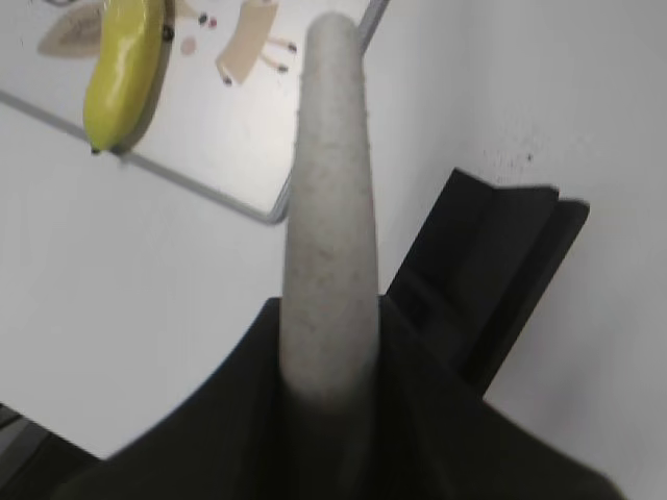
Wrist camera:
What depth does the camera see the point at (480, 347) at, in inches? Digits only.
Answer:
9.0
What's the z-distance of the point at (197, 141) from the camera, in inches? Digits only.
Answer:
14.0
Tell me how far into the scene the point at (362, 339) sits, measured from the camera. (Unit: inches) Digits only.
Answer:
3.4
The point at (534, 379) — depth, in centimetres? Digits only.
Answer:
35.0
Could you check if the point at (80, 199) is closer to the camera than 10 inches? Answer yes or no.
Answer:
no
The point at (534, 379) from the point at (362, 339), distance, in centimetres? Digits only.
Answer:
30.6
